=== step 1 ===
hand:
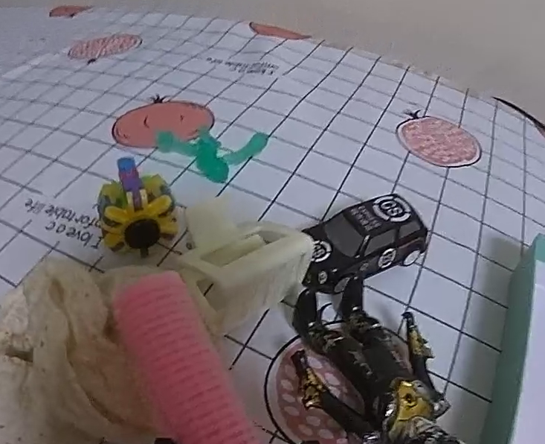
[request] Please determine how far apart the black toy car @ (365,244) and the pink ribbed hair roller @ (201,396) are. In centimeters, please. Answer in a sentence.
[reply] A string stretched from the black toy car @ (365,244) to the pink ribbed hair roller @ (201,396) would measure 11.7 centimeters.
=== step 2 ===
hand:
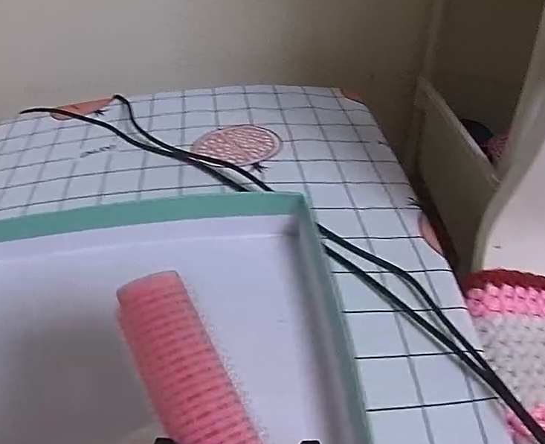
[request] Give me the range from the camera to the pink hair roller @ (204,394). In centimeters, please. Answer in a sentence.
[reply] Looking through the camera, the pink hair roller @ (204,394) is about 11.1 centimeters away.
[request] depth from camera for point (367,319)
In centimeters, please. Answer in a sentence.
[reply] Relative to the camera, point (367,319) sits at a depth of 24.0 centimeters.
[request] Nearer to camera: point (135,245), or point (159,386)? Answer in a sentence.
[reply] Comparing point (135,245) and point (159,386), the smaller distance from the camera belongs to point (159,386).
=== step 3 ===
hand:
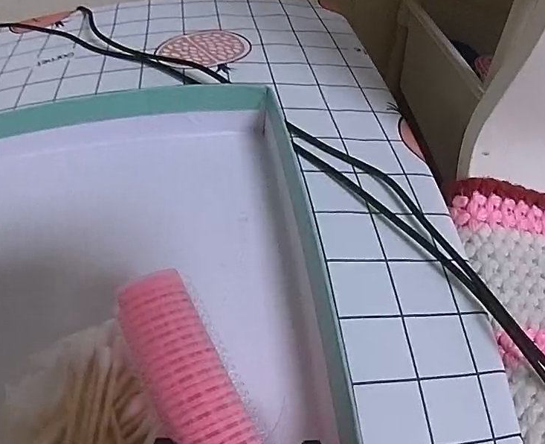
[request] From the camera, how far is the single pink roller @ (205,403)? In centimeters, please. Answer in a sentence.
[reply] From where the picture was taken, the single pink roller @ (205,403) is about 11.0 centimeters away.
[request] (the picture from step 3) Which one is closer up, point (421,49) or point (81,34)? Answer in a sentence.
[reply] Comparing point (421,49) with point (81,34), the nearer to the camera is point (81,34).
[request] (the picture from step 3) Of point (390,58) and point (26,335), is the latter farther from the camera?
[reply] no
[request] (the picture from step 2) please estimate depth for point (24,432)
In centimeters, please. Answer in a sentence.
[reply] The z-distance from the camera to point (24,432) is 17.5 centimeters.
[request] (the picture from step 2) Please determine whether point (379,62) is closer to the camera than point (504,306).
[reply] no
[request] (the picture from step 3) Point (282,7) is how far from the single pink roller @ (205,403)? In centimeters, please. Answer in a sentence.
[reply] The direct distance between the single pink roller @ (205,403) and point (282,7) works out to 37.6 centimeters.
